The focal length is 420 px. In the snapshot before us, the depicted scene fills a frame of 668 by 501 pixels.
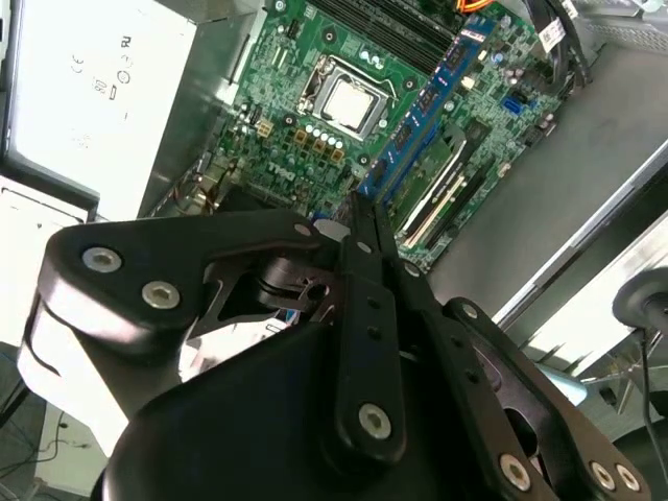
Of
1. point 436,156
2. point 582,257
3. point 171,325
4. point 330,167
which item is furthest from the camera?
point 330,167

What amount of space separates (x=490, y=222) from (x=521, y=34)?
150 mm

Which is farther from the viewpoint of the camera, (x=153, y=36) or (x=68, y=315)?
(x=153, y=36)

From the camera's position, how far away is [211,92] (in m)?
0.297

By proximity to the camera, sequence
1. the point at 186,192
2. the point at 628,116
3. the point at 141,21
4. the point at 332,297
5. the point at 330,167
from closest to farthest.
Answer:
1. the point at 332,297
2. the point at 141,21
3. the point at 628,116
4. the point at 186,192
5. the point at 330,167

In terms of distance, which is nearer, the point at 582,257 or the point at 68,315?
the point at 68,315

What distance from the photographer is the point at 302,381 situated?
0.244 feet

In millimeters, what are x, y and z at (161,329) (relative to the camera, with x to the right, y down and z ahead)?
(-29, 14, 69)

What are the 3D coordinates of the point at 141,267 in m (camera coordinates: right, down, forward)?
(-0.036, 0.004, 0.077)

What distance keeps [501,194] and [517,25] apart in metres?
0.136

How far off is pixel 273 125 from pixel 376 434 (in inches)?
13.07

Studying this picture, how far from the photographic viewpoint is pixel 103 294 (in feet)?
0.224

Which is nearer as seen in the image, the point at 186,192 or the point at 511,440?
the point at 511,440

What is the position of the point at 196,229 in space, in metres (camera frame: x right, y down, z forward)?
(-0.031, -0.004, 0.095)

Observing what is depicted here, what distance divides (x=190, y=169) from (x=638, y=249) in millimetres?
463

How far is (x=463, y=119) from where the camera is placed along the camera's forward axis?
0.351 meters

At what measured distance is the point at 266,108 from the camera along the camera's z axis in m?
0.353

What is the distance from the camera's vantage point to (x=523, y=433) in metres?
0.099

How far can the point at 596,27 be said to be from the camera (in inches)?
11.76

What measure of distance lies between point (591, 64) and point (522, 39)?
60 mm

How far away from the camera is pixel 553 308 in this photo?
0.845 ft

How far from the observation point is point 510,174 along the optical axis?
1.218 feet

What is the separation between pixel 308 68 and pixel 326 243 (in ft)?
0.831
